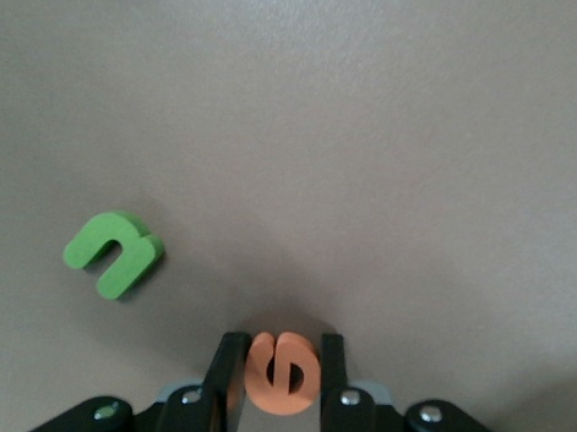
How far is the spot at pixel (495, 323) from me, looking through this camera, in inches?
6.1in.
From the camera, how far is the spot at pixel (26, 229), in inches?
6.4in.
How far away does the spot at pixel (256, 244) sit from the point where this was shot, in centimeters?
15.8cm.
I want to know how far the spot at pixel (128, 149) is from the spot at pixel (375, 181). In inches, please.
3.2in.
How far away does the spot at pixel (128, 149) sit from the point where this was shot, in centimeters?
15.7cm.
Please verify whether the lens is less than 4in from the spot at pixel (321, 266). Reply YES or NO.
NO.
